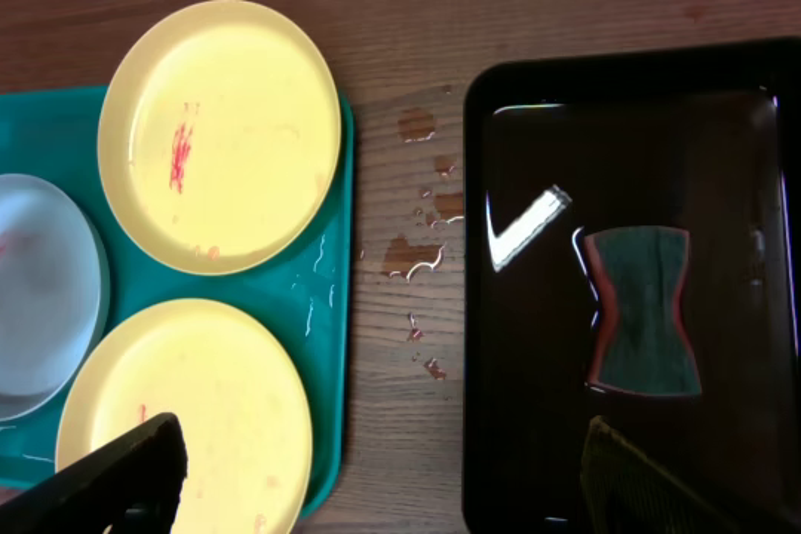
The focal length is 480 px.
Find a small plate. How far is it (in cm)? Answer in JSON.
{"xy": [11, 288], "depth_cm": 38.7}
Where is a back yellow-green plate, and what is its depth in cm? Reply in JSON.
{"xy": [218, 123], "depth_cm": 34.5}
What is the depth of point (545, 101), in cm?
30.0
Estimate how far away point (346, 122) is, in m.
0.32
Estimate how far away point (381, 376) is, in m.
0.31
